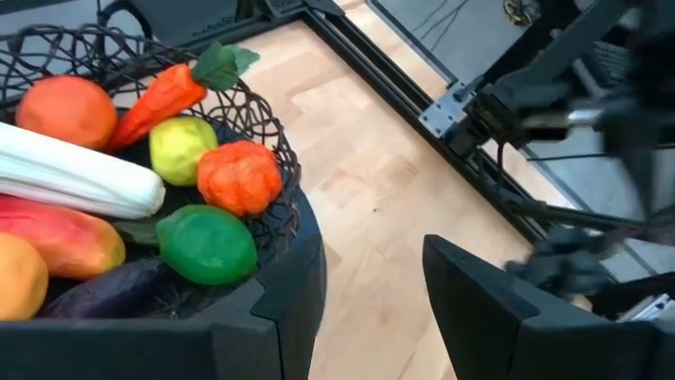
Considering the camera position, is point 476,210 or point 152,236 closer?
point 152,236

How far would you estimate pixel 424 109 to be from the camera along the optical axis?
0.621 m

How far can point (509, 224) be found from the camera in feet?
1.936

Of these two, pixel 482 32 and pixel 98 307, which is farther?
pixel 482 32

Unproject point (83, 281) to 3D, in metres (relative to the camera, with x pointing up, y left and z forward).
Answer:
(-0.074, 0.216, 0.285)

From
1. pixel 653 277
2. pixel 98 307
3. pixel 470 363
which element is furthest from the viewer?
pixel 653 277

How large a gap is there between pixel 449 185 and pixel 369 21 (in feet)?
1.231

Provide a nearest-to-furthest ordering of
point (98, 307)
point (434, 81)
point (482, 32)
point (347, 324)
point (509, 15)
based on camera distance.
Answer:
point (98, 307), point (347, 324), point (434, 81), point (482, 32), point (509, 15)

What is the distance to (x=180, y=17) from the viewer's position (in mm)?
1547

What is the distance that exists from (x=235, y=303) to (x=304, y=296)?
0.018 m

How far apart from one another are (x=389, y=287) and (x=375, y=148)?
219 millimetres

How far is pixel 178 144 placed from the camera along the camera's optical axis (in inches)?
13.08

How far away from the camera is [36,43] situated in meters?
0.309

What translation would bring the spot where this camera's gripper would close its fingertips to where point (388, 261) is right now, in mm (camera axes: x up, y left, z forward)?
(-73, -55, 352)

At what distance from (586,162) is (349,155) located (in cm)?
274.6

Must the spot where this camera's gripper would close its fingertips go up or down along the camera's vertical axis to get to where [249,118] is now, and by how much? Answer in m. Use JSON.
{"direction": "up", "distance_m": 0.100}

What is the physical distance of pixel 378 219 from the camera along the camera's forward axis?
0.487 metres

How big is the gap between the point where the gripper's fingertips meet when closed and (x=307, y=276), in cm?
3.4

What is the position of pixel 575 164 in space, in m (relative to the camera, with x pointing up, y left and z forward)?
(0.212, -1.711, 2.466)

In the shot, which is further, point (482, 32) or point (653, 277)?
point (482, 32)

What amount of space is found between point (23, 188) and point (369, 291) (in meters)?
0.354

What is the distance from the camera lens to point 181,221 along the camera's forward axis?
0.286 meters

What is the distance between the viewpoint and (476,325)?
0.235 feet

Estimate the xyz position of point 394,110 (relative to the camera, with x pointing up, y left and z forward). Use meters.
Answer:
(0.147, -0.097, 0.605)

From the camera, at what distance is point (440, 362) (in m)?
0.425

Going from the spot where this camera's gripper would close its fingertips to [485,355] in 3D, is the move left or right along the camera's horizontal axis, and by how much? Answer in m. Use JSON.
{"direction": "right", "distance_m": 0.019}

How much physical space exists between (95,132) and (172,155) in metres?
0.066
